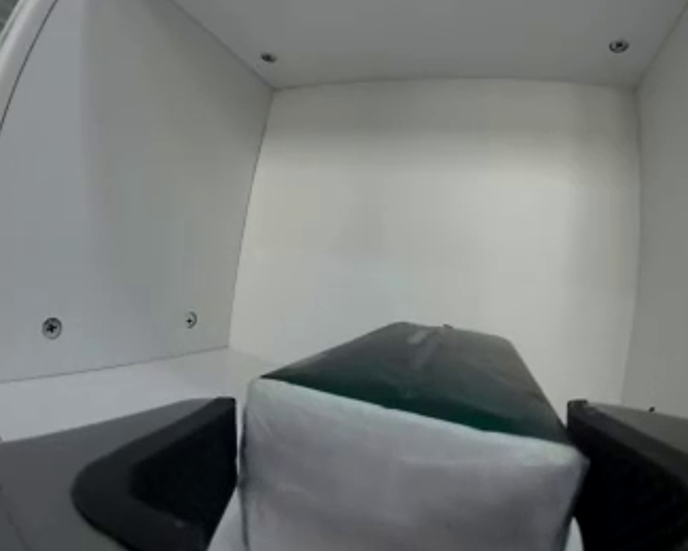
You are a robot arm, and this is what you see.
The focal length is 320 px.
far object the spot at x=468, y=151 vs the spot at x=653, y=234 = spot at x=468, y=151
the spot at x=449, y=456 depth (cm) = 6.7
viewer distance to the spot at x=174, y=333 (cm) = 28.8
distance to the spot at x=231, y=73 minus distance to the spot at x=532, y=176 (cm) = 5.6
the spot at x=646, y=172 camera depth (cm) = 17.8
